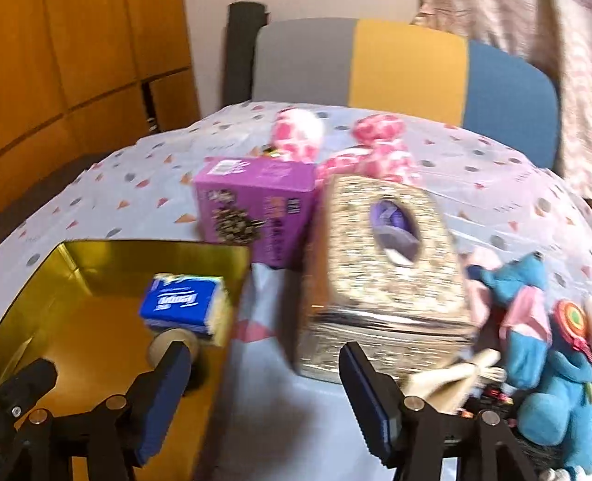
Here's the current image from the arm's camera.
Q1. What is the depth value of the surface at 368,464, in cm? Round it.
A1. approximately 16 centimeters

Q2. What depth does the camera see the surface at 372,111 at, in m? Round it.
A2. approximately 0.72 meters

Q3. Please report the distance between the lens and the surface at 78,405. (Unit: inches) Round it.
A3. approximately 7 inches

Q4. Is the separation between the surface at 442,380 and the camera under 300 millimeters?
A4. yes

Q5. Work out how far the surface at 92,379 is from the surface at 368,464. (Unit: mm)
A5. approximately 260 millimeters

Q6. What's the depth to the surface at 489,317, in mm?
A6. approximately 254 millimeters

